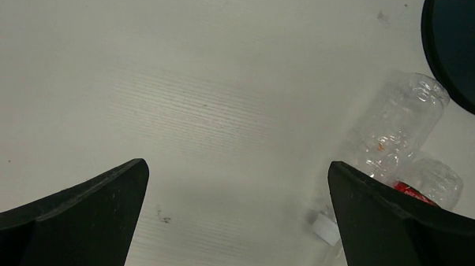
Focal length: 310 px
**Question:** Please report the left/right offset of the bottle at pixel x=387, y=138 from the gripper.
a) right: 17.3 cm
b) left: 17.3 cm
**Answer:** a

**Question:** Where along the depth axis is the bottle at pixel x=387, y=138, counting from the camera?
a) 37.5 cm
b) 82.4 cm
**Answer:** a

